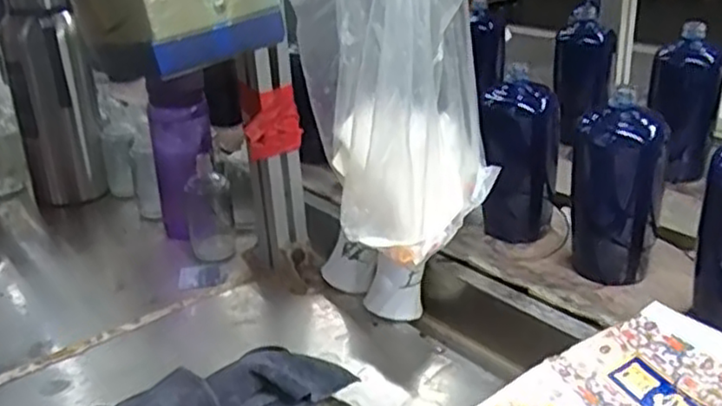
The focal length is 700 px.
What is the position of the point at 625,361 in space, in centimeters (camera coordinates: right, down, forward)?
(20.2, 12.1, 53.3)

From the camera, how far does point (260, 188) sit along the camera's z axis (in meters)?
0.742

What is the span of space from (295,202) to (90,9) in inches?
11.03

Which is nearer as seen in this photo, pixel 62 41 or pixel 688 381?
pixel 688 381

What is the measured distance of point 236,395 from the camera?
0.534 m

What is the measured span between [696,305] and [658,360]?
12.4cm

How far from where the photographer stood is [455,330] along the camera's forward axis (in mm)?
723

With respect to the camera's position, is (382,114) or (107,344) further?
(107,344)

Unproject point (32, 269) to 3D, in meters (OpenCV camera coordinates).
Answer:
(-0.423, 0.085, 0.898)

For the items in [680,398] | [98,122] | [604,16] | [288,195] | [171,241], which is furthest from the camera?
[604,16]

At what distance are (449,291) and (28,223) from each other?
574 millimetres

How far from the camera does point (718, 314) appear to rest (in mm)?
617

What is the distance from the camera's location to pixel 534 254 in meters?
0.751

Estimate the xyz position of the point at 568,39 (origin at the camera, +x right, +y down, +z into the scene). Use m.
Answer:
(0.295, -0.232, 0.991)

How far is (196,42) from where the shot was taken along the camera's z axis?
58.5 centimetres

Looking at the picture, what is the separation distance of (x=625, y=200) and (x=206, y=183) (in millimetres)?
455

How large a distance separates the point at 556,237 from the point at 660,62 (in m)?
0.270

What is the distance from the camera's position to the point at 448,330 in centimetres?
72.4

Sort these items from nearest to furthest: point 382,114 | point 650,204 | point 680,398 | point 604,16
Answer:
point 382,114
point 680,398
point 650,204
point 604,16

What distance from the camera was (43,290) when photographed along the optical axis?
2.841 ft

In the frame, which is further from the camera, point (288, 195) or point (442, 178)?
point (288, 195)

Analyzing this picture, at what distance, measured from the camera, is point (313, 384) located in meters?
0.566

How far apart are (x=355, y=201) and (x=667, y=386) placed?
0.276m
